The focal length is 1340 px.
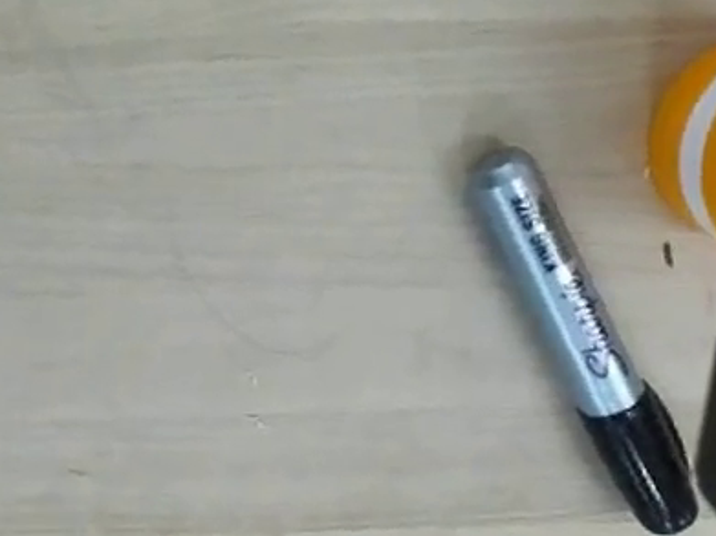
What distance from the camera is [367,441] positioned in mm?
453

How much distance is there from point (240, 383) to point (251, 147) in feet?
0.254

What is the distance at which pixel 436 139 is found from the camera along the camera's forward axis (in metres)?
0.432

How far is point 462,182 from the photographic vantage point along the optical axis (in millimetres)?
437

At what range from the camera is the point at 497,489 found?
469mm

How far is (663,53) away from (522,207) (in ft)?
0.225

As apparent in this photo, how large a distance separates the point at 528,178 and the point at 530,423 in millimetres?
90

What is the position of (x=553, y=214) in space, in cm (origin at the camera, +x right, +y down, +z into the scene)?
(5.8, -1.6, 42.9)

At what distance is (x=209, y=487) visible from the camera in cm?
44.3

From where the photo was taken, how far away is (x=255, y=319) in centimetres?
43.2

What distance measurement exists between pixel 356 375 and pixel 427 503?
53 mm

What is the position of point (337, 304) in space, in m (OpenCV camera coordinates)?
(-0.007, 0.012, 0.438)

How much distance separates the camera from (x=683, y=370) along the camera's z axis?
0.473m

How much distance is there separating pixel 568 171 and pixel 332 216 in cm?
7.6

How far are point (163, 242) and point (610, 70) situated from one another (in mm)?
149

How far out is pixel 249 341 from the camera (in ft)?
1.423

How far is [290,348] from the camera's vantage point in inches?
17.24

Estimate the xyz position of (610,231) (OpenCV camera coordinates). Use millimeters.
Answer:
(78, -12, 454)
